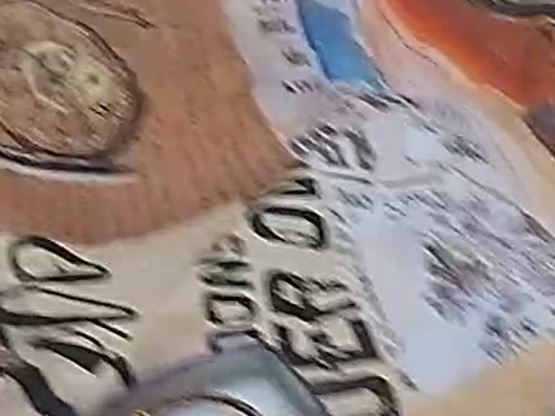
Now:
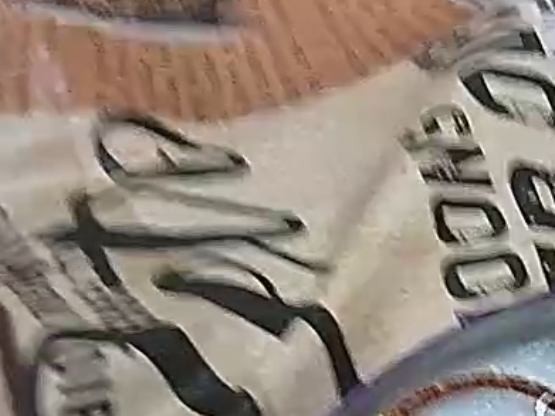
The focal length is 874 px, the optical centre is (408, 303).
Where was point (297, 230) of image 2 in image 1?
[129, 316]
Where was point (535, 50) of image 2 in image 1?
[310, 193]
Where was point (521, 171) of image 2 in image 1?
[277, 277]
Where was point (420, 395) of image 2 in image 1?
[161, 402]
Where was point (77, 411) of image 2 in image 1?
out of view
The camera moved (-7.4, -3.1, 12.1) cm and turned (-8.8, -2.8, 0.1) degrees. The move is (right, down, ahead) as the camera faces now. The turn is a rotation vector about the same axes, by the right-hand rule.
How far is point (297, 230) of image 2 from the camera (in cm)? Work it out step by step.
In image 1: (129, 316)
Lens distortion: too large to triangulate
Depth ≈ 26.7 cm
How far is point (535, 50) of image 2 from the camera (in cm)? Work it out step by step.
In image 1: (310, 193)
Lens distortion: too large to triangulate
Depth ≈ 30.6 cm
